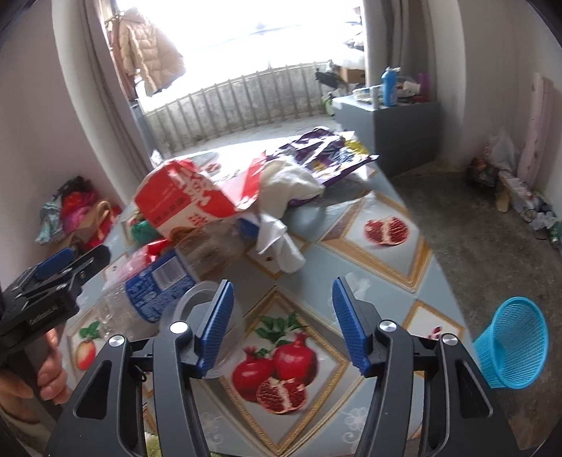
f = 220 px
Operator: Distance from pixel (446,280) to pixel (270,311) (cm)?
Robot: Around 19.7 cm.
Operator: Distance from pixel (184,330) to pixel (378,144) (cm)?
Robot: Around 109.6 cm.
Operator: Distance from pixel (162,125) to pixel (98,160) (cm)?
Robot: Around 147.0 cm.
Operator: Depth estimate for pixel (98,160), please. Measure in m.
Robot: Around 0.905 m.
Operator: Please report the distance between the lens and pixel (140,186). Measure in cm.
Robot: Around 24.4 cm.
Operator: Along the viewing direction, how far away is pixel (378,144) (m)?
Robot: Around 0.942 m.
